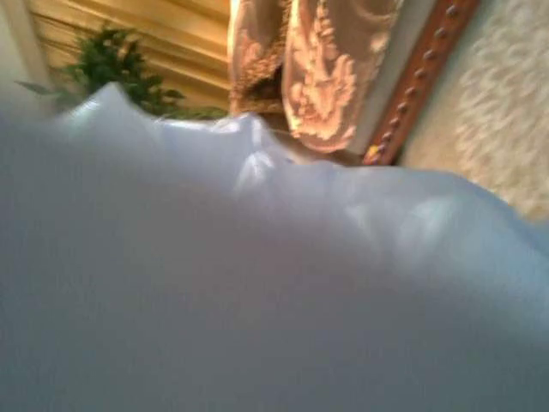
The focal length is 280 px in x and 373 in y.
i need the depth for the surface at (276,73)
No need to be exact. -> I'd estimate 0.83 m.
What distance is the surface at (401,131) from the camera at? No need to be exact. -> Around 0.81 m.
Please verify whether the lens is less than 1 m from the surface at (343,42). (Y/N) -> Y
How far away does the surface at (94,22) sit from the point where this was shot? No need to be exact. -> Around 2.28 m.
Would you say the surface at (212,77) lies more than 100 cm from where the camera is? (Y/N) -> Y
